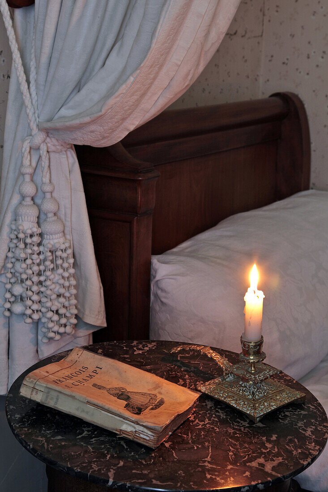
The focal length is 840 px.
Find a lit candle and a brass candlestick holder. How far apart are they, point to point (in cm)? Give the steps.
Lit candle: pixel (253, 309), depth ≈ 86.8 cm
Brass candlestick holder: pixel (246, 382), depth ≈ 91.2 cm
Difference across the image ≈ 8.2 cm
Depth difference = 91.2 - 86.8 = 4.4 cm
Distance = √(difference across the image² + depth difference²) = √(8.2² + 4.4²) = 9.3 cm
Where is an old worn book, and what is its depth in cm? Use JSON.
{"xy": [111, 395], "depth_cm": 86.9}
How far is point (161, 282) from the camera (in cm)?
118.1
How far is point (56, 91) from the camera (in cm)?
105.1
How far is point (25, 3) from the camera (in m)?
1.077
